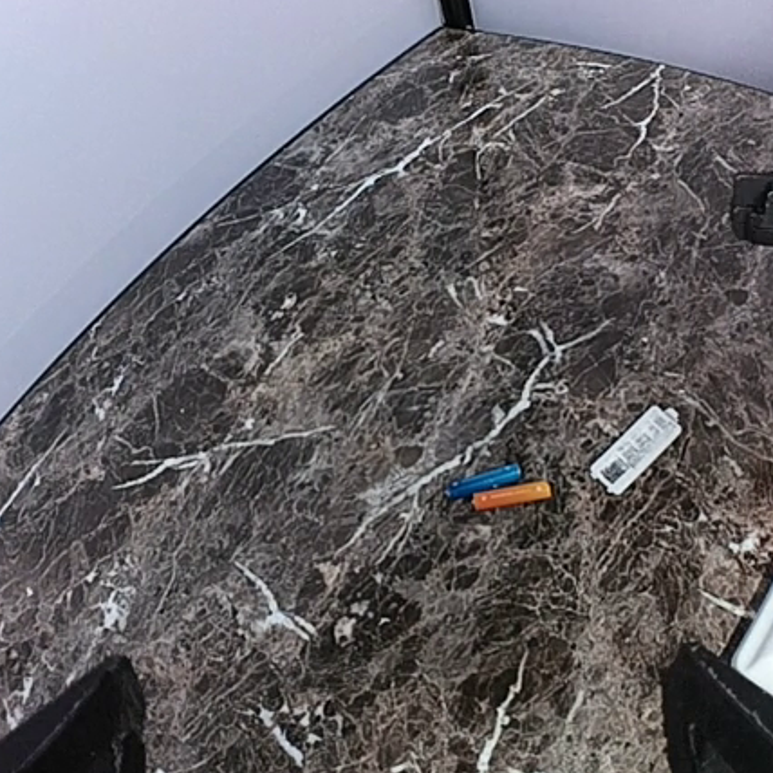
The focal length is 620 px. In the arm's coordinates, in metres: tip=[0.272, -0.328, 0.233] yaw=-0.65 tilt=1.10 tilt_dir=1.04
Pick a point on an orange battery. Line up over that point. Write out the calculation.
Orange battery: pixel (524, 493)
Where the gripper would land: (502, 747)
Gap right in the picture ≈ 0.022 m
Gap up in the picture ≈ 0.135 m
Picture right, in the arm's axes = (cos(yaw), sin(yaw)) = (cos(-0.65), sin(-0.65)) = (0.796, -0.605)
Picture up, in the arm's axes = (-sin(yaw), cos(yaw)) = (0.605, 0.796)
Move = gap right × picture right + gap up × picture up = 0.022 × (0.796, -0.605) + 0.135 × (0.605, 0.796) = (0.099, 0.094) m
Goal = tip + move = (0.272, -0.328) + (0.099, 0.094) = (0.371, -0.234) m
Length of the move = √(0.099² + 0.094²) = 0.137 m
Lined up before the move (within 0.02 m)? 0.137 ≥ 0.02, so no
